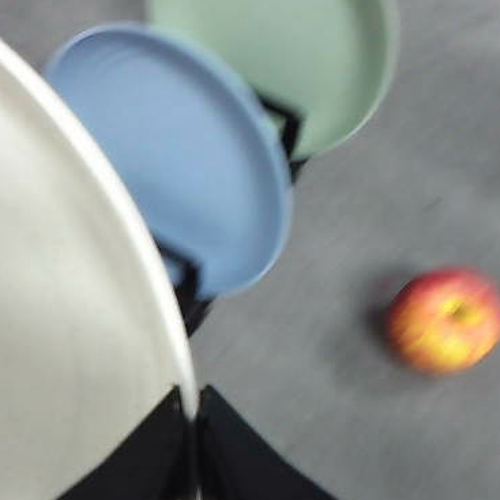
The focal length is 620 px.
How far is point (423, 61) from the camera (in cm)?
58.3
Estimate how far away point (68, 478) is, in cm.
16.6
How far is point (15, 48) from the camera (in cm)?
60.5
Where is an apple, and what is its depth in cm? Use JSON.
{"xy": [447, 318], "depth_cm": 41.6}
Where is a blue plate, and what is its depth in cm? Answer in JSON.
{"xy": [180, 127], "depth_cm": 41.4}
